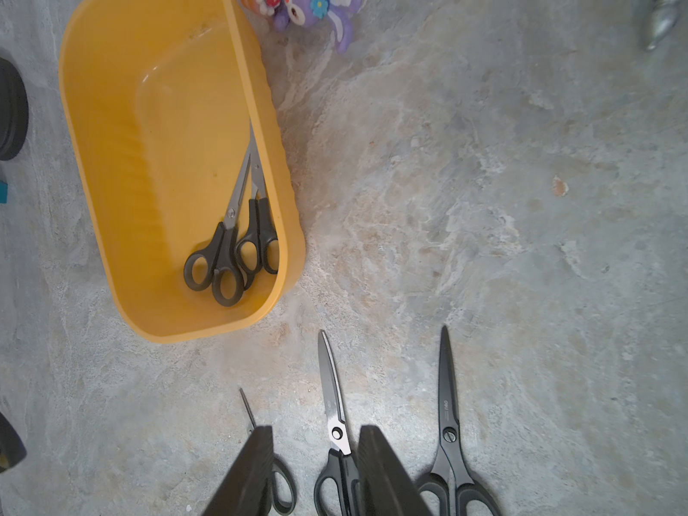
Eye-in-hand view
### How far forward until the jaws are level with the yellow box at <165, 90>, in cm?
25.6 centimeters

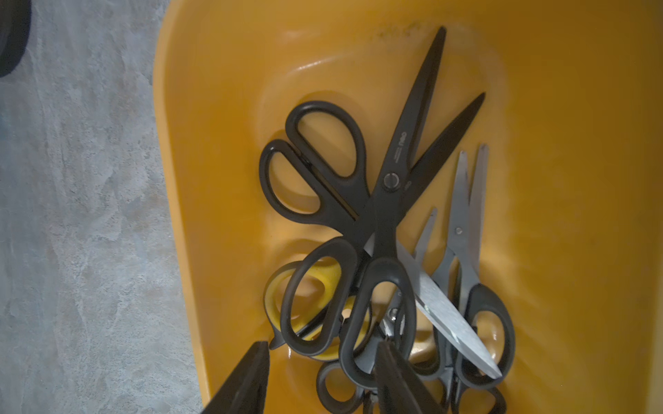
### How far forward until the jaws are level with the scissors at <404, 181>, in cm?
5.5 centimeters

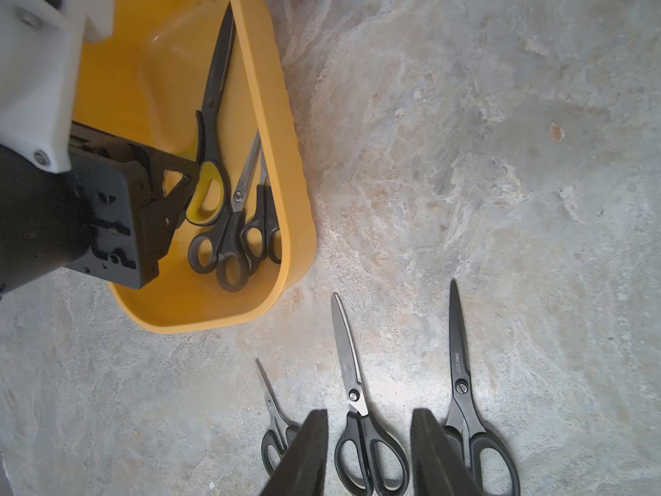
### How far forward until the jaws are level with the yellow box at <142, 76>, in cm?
23.8 centimeters

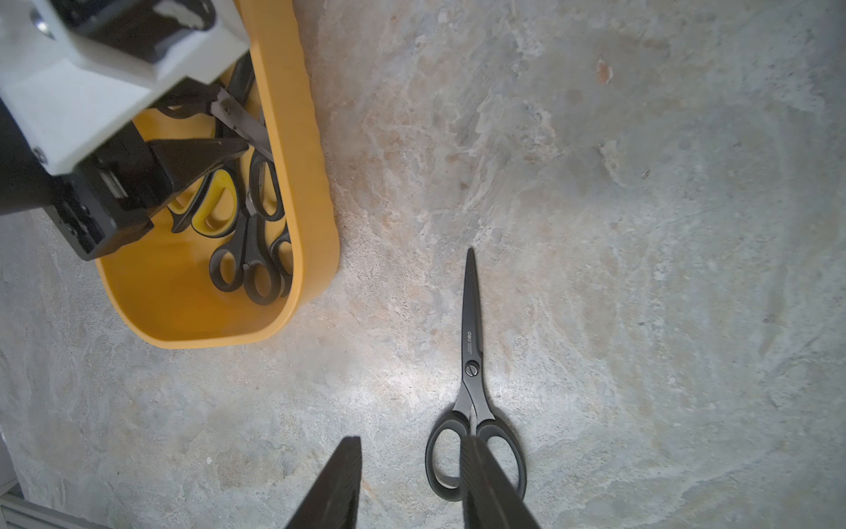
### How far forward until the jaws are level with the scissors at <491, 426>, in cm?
7.9 centimeters

